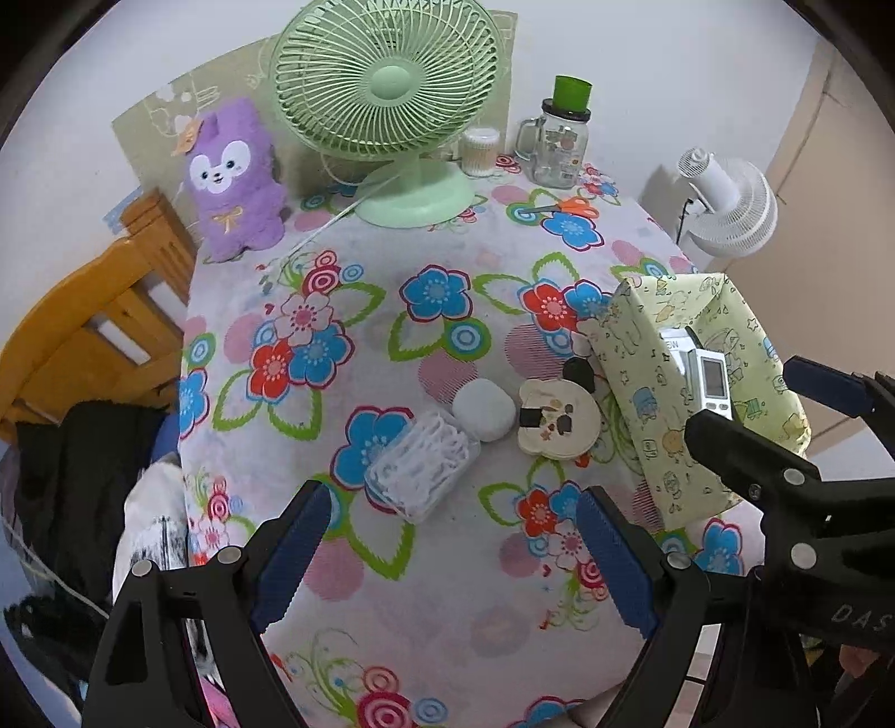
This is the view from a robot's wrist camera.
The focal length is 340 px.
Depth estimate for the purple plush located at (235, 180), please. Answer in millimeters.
304 mm
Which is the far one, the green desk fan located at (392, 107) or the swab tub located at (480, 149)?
The swab tub
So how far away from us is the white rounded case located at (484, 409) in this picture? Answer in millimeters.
284 mm
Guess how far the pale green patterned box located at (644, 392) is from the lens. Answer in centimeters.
24.9 cm
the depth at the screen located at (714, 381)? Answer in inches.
10.1 in
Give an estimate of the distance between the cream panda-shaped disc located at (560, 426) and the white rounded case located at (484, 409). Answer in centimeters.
6.8 cm
